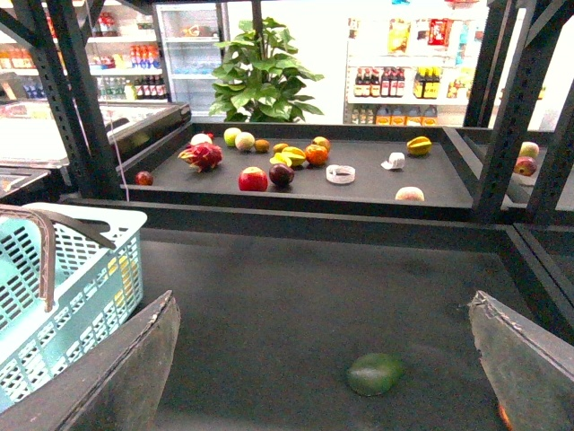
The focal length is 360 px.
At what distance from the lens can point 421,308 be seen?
0.700 m

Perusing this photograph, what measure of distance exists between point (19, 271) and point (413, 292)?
2.514 ft

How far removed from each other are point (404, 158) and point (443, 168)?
0.146 metres

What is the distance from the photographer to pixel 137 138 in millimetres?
1286

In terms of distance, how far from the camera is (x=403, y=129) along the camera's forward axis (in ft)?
4.895

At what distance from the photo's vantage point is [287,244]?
0.899 metres

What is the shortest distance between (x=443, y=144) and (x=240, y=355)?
118.3 cm

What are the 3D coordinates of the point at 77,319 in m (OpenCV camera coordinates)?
(-0.302, 0.143, 0.510)

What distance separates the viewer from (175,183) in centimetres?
121.4

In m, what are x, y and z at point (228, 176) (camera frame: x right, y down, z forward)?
(-0.207, -0.152, 1.250)

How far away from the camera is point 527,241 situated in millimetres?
756

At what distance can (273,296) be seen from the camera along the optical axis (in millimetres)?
737

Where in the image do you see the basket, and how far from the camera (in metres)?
[67, 297], 0.463 metres

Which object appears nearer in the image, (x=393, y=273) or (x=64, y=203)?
(x=393, y=273)

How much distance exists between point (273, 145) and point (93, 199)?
771mm

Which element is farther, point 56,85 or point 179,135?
point 179,135

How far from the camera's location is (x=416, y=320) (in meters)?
0.672
